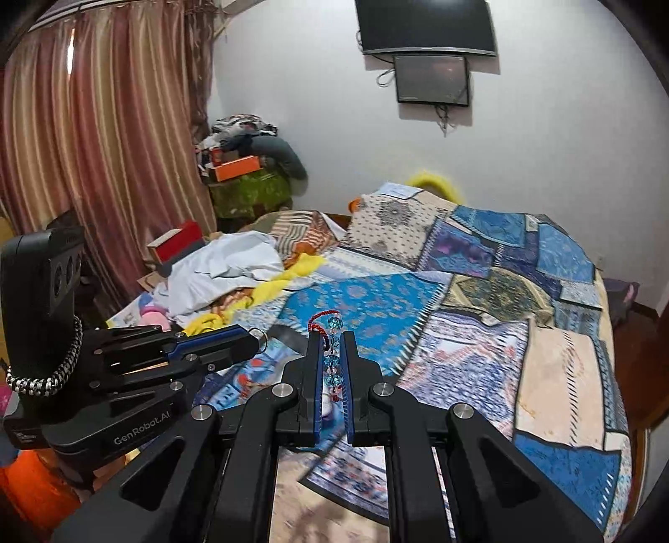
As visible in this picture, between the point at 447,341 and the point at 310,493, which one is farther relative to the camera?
the point at 447,341

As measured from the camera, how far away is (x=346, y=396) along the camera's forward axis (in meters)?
0.078

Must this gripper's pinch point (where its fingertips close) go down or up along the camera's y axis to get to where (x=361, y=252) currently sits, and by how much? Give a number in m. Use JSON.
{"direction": "up", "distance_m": 0.099}

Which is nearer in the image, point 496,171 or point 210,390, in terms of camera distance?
point 210,390

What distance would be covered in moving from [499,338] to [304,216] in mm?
1013

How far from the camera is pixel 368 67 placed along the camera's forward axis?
3.630 feet

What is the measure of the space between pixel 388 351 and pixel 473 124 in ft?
4.329

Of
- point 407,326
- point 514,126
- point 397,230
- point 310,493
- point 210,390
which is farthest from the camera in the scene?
point 514,126

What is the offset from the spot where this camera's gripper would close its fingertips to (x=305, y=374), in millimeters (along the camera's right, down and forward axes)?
(-8, -2, -42)

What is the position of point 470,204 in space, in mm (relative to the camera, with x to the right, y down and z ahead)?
(830, -417, 1284)

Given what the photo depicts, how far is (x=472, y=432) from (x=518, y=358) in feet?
0.952

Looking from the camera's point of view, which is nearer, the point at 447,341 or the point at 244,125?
the point at 447,341

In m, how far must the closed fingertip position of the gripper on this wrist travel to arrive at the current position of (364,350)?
0.242

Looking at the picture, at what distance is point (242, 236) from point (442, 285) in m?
0.826

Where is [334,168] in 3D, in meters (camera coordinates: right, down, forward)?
(0.054, -0.720, 1.622)

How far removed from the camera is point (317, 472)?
182mm

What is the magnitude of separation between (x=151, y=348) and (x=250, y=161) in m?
1.533

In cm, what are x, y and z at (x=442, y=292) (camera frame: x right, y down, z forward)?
(22.3, 3.1, 46.2)

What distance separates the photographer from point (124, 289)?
1.354 meters

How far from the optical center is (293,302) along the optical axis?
43.1 cm

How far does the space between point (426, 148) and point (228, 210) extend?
134.8cm

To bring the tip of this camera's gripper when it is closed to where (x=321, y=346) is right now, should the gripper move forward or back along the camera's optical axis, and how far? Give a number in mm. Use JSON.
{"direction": "back", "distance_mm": 22}

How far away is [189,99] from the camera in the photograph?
1468 millimetres

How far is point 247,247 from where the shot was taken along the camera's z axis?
39.67 inches

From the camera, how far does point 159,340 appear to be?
14.3 cm

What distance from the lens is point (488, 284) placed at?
44.2 cm

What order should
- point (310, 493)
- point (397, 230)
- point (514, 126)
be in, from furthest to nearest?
point (514, 126), point (397, 230), point (310, 493)
